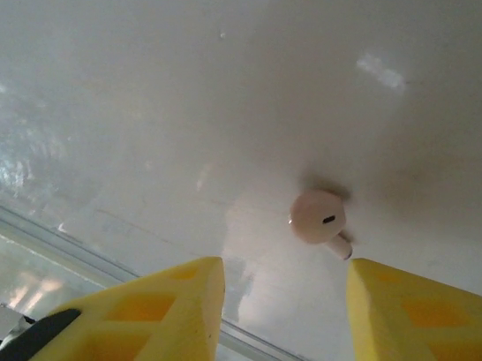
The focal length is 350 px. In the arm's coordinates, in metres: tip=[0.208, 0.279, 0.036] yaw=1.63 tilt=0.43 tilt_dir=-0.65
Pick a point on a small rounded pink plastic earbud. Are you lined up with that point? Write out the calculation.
Small rounded pink plastic earbud: at (316, 221)
Where the gripper would land: (296, 237)
Gap right in the image ~ 0.004 m
Gap up in the image ~ 0.008 m
Image right, in the arm's axes = (cos(yaw), sin(yaw)) = (cos(1.63), sin(1.63)) = (-0.059, 0.998)
Image up, in the arm's axes = (-sin(yaw), cos(yaw)) = (-0.998, -0.059)
Move = gap right * image right + gap up * image up = 0.004 * (-0.059, 0.998) + 0.008 * (-0.998, -0.059) = (-0.008, 0.004) m
Target = tip + move = (0.208, 0.279) + (-0.008, 0.004) = (0.200, 0.283) m
Length of the move = sqrt((-0.008)**2 + 0.004**2) = 0.009 m
Lined up (within 0.02 m)? 0.009 < 0.02, so yes
